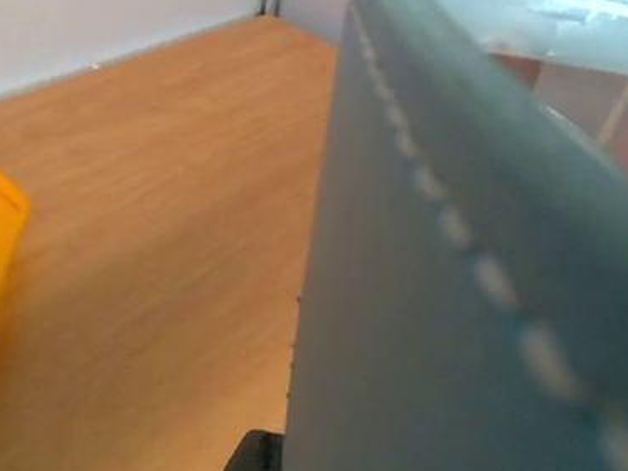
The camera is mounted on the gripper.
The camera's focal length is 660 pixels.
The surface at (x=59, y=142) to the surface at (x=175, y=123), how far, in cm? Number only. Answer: 11.7
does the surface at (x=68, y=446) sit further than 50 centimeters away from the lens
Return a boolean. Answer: false
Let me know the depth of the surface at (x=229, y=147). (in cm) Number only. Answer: 65.8
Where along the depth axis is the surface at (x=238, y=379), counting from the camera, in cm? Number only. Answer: 44.7
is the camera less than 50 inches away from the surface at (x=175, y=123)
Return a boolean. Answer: true
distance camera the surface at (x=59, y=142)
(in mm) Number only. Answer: 617
